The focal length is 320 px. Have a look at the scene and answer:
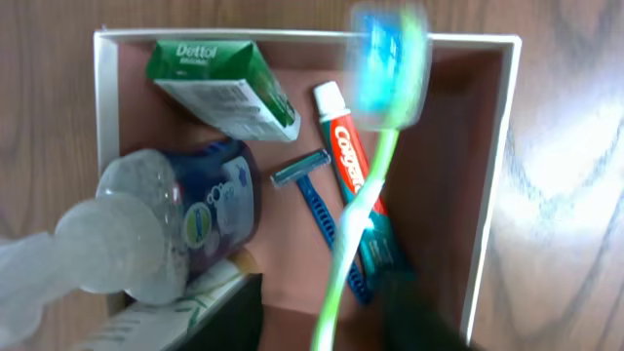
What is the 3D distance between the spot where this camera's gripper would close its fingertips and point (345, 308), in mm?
165

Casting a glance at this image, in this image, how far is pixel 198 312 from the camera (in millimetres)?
177

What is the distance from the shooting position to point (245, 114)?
179mm

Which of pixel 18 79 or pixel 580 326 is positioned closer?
pixel 580 326

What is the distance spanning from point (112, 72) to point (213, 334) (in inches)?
6.17

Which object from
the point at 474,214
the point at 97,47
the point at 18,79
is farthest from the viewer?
the point at 18,79

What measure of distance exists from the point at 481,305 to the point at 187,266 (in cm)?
19.5

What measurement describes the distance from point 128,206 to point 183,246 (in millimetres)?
33

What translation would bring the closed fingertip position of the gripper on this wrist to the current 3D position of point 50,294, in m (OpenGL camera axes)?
(-0.091, -0.008, -0.014)

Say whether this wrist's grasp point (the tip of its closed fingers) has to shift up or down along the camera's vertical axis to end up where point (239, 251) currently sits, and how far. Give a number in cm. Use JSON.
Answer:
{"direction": "down", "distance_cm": 2.4}

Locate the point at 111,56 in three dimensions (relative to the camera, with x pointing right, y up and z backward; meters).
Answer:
(-0.103, 0.061, -0.160)

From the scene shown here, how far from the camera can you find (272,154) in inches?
9.37

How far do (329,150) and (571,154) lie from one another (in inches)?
5.93

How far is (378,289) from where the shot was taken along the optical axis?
0.223 m

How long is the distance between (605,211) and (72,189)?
0.419m

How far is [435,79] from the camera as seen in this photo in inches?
7.67

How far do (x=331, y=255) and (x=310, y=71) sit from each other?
0.445 feet

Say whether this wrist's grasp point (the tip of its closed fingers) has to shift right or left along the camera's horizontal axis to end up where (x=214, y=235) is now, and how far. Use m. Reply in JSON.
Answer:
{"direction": "left", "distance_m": 0.056}

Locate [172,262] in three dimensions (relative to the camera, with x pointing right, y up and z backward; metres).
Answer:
(-0.068, -0.041, -0.151)

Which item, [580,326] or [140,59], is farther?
[580,326]

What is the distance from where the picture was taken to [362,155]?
0.209 metres

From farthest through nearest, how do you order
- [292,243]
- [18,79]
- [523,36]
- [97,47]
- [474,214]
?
[18,79]
[292,243]
[523,36]
[97,47]
[474,214]

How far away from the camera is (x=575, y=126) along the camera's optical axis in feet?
0.623

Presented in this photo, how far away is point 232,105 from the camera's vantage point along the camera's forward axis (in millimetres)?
168

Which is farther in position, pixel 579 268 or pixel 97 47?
pixel 579 268

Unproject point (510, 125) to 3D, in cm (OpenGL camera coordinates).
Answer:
(12.4, 3.2, -19.8)

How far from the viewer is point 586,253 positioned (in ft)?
0.651
